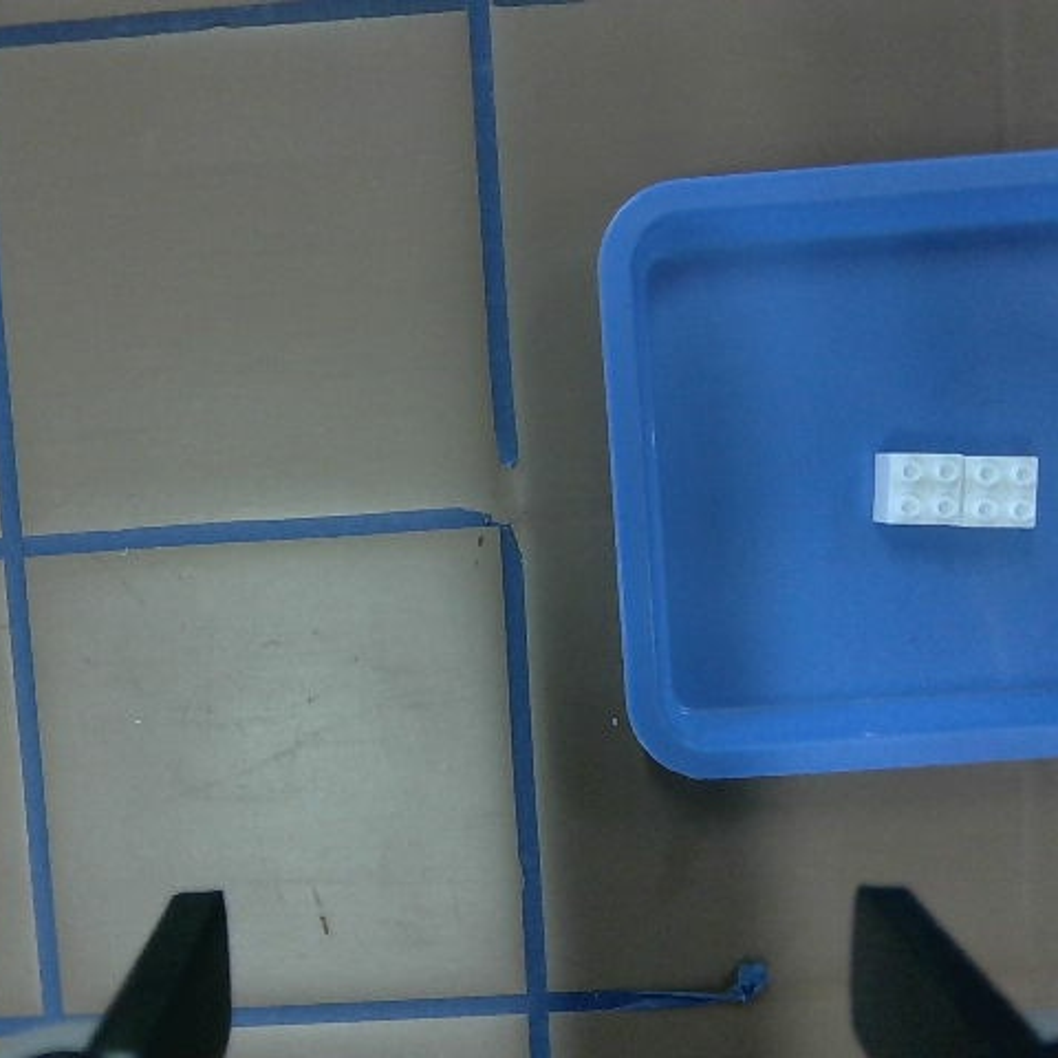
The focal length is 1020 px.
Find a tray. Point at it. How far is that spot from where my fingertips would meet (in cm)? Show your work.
Where the fingertips would meet: at (545, 899), depth ~ 16.0 cm
Tray: at (814, 660), depth ~ 48.8 cm
Forward = object depth - fingertip depth = 48.8 - 16.0 = 32.8 cm
Right of the fingertips ~ 15.4 cm
Down from the fingertips ~ 0.3 cm
Total distance = sqrt(forward**2 + right**2 + down**2) = sqrt(32.8**2 + 15.4**2 + 0.3**2) = 36.2 cm
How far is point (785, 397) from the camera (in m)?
0.48
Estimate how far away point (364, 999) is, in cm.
50.7
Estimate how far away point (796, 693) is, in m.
0.49
